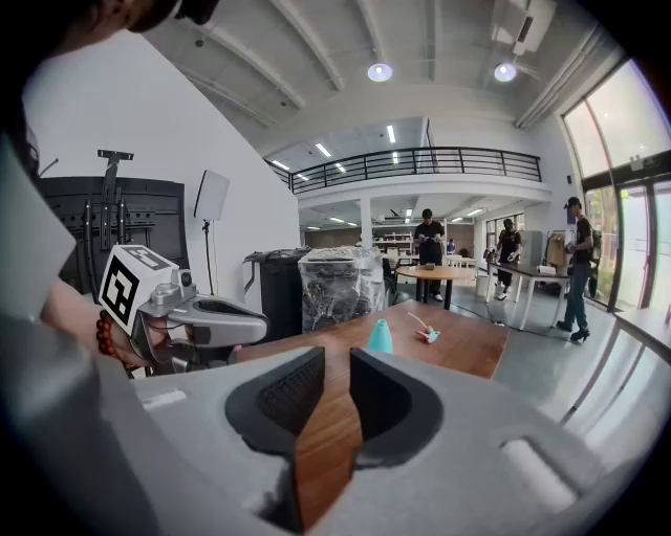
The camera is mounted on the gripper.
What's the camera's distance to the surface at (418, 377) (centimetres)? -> Around 6.2 centimetres
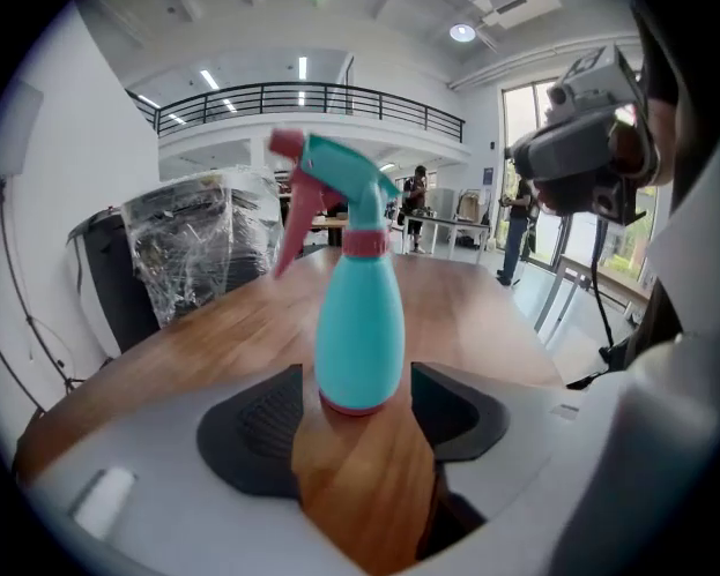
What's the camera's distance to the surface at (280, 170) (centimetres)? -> Around 350.3 centimetres
